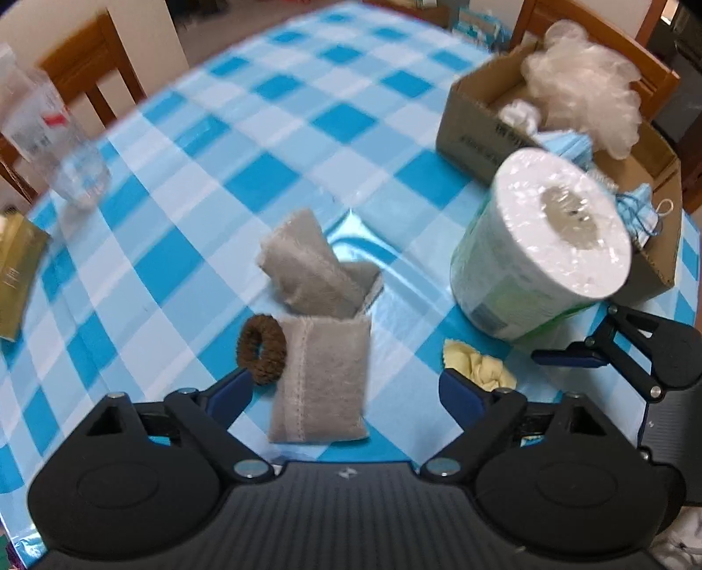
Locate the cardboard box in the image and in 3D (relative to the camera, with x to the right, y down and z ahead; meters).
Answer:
(474, 127), at (0.105, -0.139, 0.232)

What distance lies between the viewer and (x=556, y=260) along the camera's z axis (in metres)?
0.14

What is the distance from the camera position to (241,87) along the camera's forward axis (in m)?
0.34

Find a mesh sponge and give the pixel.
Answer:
(584, 97)

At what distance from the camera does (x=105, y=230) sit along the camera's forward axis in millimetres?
264

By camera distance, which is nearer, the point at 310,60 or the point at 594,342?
the point at 594,342

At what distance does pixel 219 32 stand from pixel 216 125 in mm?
2562

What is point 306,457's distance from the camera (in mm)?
199

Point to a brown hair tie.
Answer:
(262,349)

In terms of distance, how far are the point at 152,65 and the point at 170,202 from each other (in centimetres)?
183.7

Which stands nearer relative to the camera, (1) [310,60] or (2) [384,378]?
(2) [384,378]

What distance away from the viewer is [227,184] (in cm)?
27.8

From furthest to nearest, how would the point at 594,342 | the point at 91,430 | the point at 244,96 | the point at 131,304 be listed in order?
the point at 244,96 → the point at 131,304 → the point at 594,342 → the point at 91,430

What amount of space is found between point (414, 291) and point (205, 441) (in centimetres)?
19.7

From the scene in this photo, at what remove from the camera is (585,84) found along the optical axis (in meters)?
0.20

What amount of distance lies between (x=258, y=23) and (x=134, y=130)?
2483 millimetres

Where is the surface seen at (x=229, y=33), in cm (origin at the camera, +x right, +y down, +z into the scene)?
(-91.1, -201.1, 178.6)

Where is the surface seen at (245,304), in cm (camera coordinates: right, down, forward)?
(-7.7, 0.7, 23.8)

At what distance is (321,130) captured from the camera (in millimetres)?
302

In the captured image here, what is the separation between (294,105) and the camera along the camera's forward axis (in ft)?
1.04
